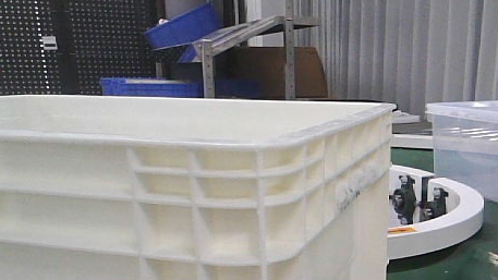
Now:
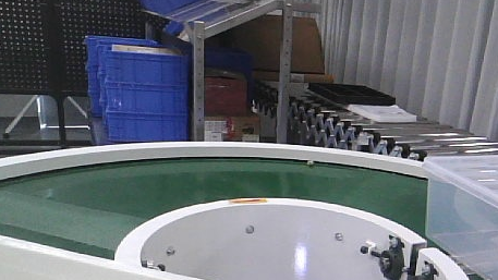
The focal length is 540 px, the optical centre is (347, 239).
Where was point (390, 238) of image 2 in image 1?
[400, 177]
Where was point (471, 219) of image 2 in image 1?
[475, 147]
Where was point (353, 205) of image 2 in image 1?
hidden
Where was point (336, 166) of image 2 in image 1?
hidden
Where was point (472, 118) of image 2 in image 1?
hidden
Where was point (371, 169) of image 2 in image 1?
hidden
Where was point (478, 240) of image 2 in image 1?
[484, 164]
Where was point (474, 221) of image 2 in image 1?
[479, 147]
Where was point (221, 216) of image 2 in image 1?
hidden
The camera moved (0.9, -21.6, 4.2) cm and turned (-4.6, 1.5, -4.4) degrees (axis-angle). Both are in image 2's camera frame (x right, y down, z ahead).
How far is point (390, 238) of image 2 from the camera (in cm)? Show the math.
In image 1: (400, 177)
Lens distortion: small
Without the rotation = (400, 177) rotated by (4.6, -1.5, 4.4) degrees = (393, 137)
Parallax in y = 137 - 238 = -101 px
Pixels from centre = 137 - 239 = -102 px
Depth = (focal length * move down - pixels from centre * move ahead) / parallax = (540 * (-21.6) - (-102) * 4.2) / (-101) = (-11664 - (-428.4)) / (-101) = -11235.6 / (-101) = 111.2 cm
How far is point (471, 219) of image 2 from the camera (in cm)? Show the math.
In image 1: (475, 147)
Lens distortion: small
Without the rotation = (475, 147) rotated by (4.6, -1.5, 4.4) degrees = (471, 112)
Parallax in y = 112 - 219 = -107 px
Pixels from centre = 112 - 239 = -127 px
Depth = (focal length * move down - pixels from centre * move ahead) / parallax = (540 * (-21.6) - (-127) * 4.2) / (-107) = (-11664 - (-533.4)) / (-107) = -11130.6 / (-107) = 104.0 cm
